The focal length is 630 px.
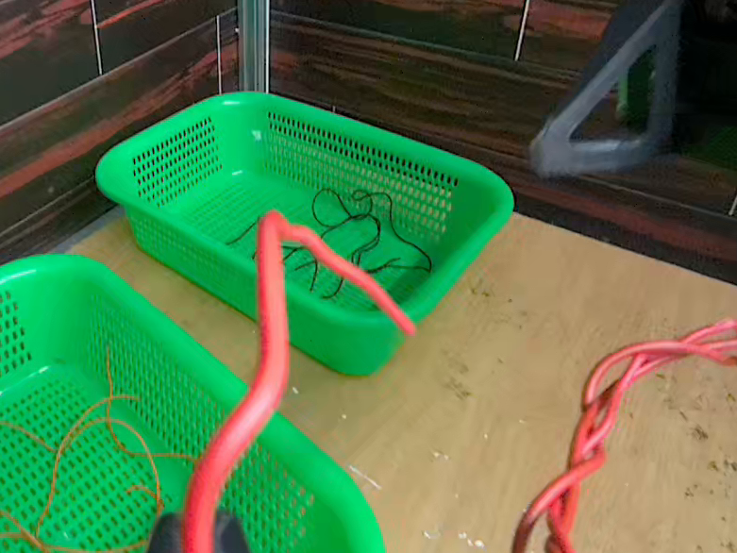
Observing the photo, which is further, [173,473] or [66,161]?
[66,161]

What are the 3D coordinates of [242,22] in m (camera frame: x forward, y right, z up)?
(0.837, -0.168, 0.329)

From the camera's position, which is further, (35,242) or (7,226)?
(35,242)

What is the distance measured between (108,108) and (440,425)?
464mm

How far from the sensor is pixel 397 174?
0.70 meters

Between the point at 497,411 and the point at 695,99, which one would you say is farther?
the point at 497,411

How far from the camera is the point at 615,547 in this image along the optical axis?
502mm

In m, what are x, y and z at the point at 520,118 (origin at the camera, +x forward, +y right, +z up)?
(0.779, 0.162, 0.172)

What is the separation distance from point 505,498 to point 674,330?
0.25 metres

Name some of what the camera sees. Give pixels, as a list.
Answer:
- red cable (267,358)

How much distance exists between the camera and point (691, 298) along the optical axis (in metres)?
0.71

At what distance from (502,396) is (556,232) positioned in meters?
0.24

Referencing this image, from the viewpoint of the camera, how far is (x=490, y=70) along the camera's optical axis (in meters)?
0.76

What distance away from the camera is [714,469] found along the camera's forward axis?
22.14 inches

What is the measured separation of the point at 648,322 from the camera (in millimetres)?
677

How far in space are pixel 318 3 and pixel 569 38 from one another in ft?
0.95

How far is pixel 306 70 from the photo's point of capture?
86.0 centimetres

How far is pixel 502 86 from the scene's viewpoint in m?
0.77
